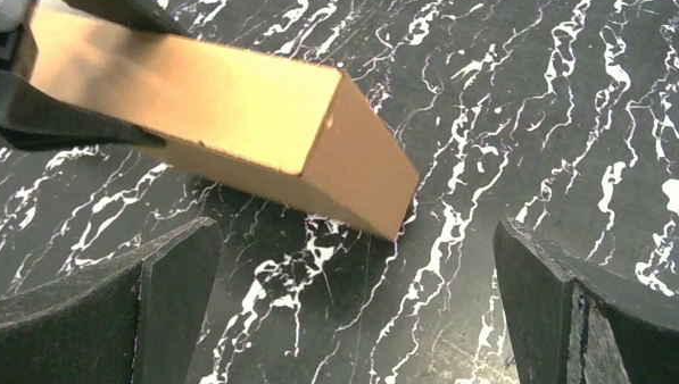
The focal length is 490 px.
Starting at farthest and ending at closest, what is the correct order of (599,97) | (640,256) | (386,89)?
(386,89) → (599,97) → (640,256)

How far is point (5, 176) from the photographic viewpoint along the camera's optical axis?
2.002 ft

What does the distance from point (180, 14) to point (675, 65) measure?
0.610m

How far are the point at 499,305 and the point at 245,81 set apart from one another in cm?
25.5

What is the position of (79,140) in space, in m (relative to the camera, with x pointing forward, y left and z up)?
(0.299, 0.152, 0.031)

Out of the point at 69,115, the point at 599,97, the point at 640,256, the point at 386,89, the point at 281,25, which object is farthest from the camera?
the point at 281,25

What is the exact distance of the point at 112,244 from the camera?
0.515m

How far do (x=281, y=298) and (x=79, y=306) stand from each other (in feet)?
1.172

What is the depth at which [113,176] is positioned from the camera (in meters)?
0.563

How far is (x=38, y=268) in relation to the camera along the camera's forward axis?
52.5 cm

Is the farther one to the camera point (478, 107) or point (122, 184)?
point (122, 184)

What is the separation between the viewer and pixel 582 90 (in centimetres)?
45.7

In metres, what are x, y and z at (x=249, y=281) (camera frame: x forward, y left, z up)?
(0.451, 0.079, -0.079)

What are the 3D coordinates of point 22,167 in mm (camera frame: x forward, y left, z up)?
(612, 375, 30)

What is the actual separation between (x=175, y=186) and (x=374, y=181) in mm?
271

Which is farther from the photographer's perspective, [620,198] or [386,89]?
[386,89]

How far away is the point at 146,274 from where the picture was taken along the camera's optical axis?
10.7 centimetres

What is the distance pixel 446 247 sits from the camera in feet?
1.366

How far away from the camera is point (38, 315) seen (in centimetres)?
7.9

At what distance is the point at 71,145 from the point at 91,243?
0.819ft

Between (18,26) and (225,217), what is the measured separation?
27.1cm

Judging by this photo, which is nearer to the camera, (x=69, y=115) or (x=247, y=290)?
(x=69, y=115)

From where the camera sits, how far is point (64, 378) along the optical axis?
0.080 meters
